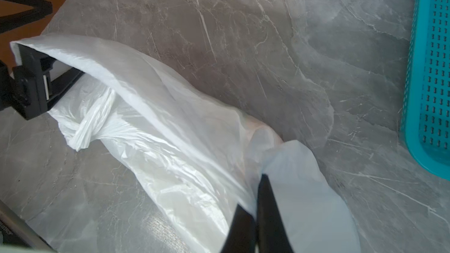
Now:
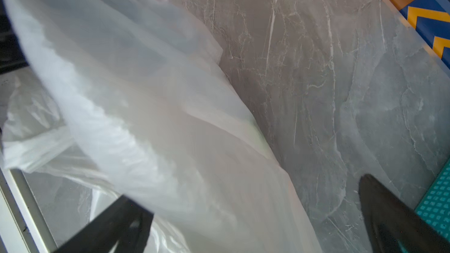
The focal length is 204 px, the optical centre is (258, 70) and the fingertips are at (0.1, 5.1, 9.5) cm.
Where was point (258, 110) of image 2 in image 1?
[223, 92]
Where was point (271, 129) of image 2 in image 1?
[241, 100]
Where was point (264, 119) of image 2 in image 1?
[232, 95]
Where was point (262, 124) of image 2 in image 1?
[232, 101]
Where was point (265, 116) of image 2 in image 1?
[232, 93]
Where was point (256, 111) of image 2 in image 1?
[222, 94]
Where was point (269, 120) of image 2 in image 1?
[236, 94]
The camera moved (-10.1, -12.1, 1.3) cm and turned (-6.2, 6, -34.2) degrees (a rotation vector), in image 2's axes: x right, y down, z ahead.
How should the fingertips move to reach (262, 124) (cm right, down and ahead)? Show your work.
In image 1: (232, 101)
Lens distortion: small
With the camera's turn undone = (232, 101) rotated by (6.2, -6, 34.2) degrees = (205, 54)
Shift in y = 54 - 124 = -70 px
Pixels from centre = 54 - 70 = -16 px
Depth = (focal length · move down - pixels from centre · move ahead) / shift = (204 · (-12.1) - (-16) · 1.3) / (-70) = (-2468.4 - (-20.8)) / (-70) = -2447.6 / (-70) = 35.0 cm
Right of the camera ≈ 0.8 cm
Down from the camera ≈ 8.6 cm
Offset = (right, down, depth) - fingertips = (0.8, 8.6, 35.0) - (0.1, 5.1, 9.5) = (0.7, 3.5, 25.5) cm
If I closed now, would that point be between the fingertips? no
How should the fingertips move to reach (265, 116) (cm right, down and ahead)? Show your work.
In image 1: (232, 93)
Lens distortion: small
With the camera's turn undone = (232, 93) rotated by (6.2, -6, 34.2) degrees = (209, 47)
Shift in y = 47 - 116 = -69 px
Pixels from centre = 47 - 70 = -23 px
Depth = (focal length · move down - pixels from centre · move ahead) / shift = (204 · (-12.1) - (-23) · 1.3) / (-69) = (-2468.4 - (-29.9)) / (-69) = -2438.5 / (-69) = 35.3 cm
Right of the camera ≈ 1.4 cm
Down from the camera ≈ 7.4 cm
Offset = (right, down, depth) - fingertips = (1.4, 7.4, 35.3) - (0.1, 5.1, 9.5) = (1.3, 2.3, 25.8) cm
If I closed now, would that point be between the fingertips? no
